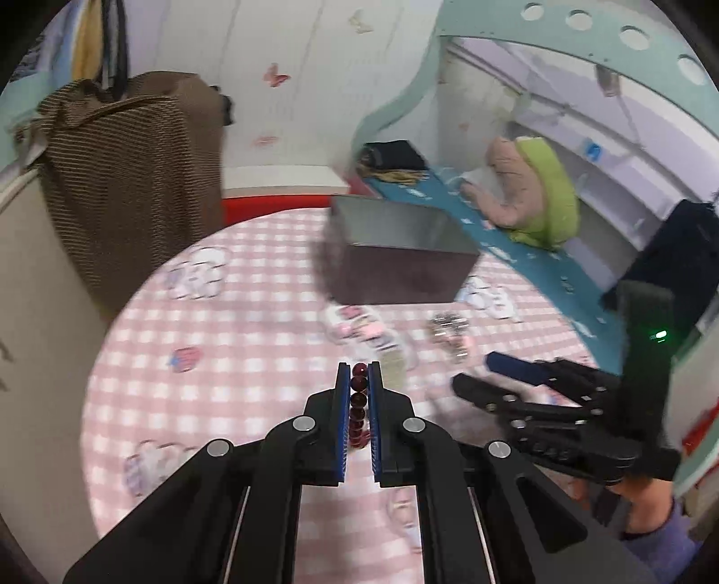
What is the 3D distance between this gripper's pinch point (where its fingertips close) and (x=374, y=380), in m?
0.03

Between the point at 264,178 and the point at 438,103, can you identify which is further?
the point at 438,103

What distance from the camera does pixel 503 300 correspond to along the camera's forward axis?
1.112 feet

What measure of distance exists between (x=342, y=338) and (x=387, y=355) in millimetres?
41

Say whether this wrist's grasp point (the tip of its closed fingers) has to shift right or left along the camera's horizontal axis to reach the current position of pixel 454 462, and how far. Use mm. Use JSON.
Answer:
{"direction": "right", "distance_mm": 23}

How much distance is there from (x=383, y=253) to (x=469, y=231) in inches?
43.90

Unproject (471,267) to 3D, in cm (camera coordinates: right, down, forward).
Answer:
(11.4, -3.4, 27.0)

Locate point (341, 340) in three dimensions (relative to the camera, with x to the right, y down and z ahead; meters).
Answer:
(-0.017, 0.033, 0.234)

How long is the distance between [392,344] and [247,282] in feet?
0.49

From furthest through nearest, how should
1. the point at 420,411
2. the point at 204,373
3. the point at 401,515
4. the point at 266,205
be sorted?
the point at 266,205 → the point at 420,411 → the point at 204,373 → the point at 401,515

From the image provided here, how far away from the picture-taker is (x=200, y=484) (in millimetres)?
48

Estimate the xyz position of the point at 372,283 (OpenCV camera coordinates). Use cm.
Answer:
(1.0, -1.6, 25.1)

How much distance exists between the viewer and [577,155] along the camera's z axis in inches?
46.23

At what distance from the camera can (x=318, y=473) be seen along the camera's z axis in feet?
0.21

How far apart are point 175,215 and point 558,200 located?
1.67 metres

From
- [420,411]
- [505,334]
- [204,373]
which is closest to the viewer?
[204,373]

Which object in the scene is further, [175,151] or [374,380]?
[175,151]

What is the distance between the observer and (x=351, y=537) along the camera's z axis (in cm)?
12.3

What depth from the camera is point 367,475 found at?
157 mm

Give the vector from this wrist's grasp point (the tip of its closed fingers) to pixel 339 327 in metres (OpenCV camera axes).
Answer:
(-0.019, -0.011, 0.113)

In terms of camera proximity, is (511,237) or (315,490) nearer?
(315,490)

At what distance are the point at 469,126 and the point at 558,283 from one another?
1.21 meters

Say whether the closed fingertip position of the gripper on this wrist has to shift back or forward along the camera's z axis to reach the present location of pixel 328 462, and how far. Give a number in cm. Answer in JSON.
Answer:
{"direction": "back", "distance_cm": 6.4}

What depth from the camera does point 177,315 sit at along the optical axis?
0.675 ft

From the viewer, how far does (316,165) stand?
1.44 m

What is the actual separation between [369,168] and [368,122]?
30.7 centimetres

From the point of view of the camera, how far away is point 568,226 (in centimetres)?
118.5
